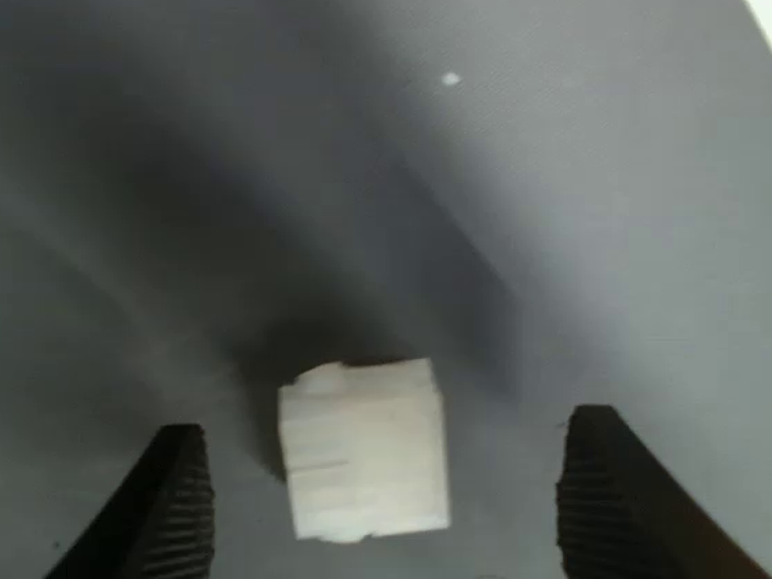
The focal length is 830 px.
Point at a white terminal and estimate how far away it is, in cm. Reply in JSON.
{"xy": [359, 428], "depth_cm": 12.2}
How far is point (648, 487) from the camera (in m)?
0.095
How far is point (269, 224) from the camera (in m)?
0.117
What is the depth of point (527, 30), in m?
0.110
